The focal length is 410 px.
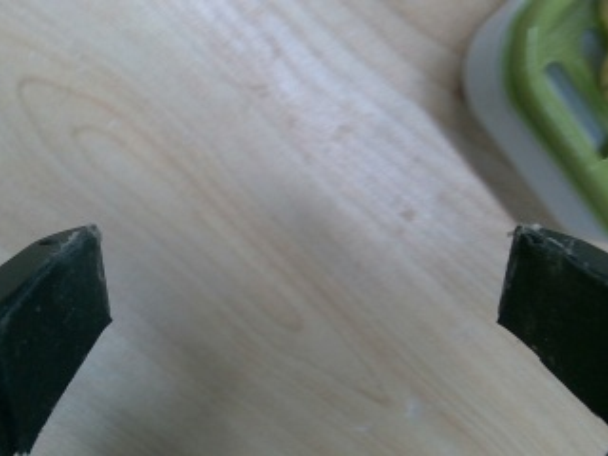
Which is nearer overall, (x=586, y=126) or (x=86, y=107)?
(x=86, y=107)

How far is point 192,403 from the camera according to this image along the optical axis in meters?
0.152

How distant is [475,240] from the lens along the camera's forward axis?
16.5cm

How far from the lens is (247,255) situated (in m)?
0.148

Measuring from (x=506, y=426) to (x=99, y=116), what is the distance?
0.201 m

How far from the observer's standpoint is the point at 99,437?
0.482 ft

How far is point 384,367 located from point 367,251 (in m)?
0.047

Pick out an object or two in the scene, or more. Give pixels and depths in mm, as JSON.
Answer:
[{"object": "green dish", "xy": [580, 143], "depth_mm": 131}]

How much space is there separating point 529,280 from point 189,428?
0.129 meters

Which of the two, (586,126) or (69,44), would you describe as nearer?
(69,44)

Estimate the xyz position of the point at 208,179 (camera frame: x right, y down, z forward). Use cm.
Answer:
(-3.3, -1.7, 14.2)

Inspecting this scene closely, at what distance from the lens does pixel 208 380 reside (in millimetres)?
151

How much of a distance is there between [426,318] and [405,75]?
9.2 cm

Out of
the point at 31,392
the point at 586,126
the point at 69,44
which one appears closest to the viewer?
the point at 31,392

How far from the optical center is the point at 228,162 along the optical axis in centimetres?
14.2

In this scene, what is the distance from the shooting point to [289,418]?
0.524 ft

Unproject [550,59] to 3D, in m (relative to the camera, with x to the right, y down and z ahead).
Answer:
(0.085, -0.058, 0.147)

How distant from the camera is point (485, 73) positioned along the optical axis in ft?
0.473
